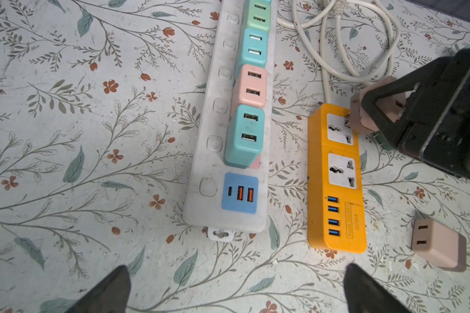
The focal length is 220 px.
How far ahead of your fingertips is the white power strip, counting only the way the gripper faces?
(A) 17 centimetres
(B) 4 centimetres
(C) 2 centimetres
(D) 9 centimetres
(D)
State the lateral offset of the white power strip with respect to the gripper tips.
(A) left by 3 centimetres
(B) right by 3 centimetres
(A)
